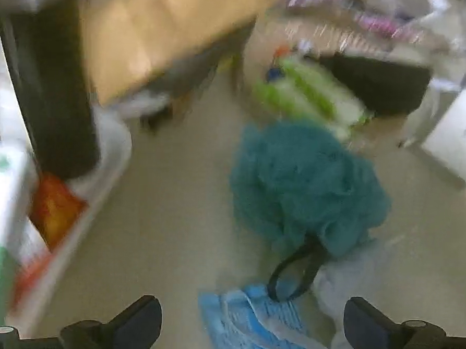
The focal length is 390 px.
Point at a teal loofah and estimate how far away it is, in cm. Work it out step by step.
Pixel: (295, 183)
Edge pixels: (240, 145), (367, 236)
Size in pixels = √((367 - 240)² + (236 - 145)²) = 156 px
Actual size ≈ 12.0 cm
Distance from the camera = focal length · actual size / size in pixels = 390 · 12.0 / 156 = 30.0 cm
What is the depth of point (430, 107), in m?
0.483
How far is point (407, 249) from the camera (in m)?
0.367
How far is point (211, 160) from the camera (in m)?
0.386
